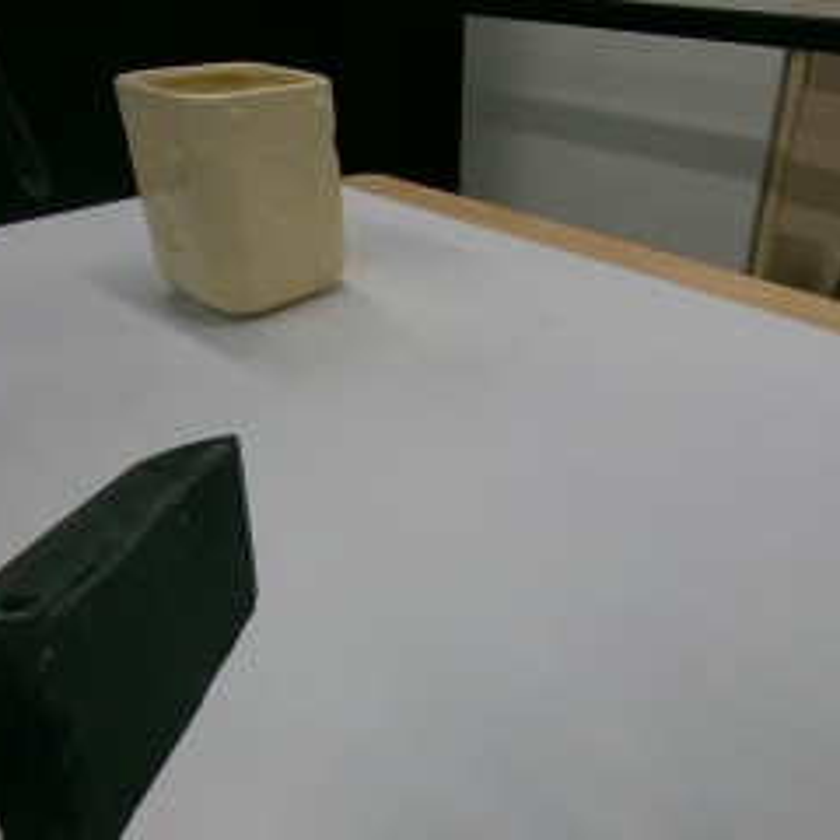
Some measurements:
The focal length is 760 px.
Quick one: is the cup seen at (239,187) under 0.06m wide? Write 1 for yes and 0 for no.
0

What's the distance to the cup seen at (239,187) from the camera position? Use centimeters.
35.5cm

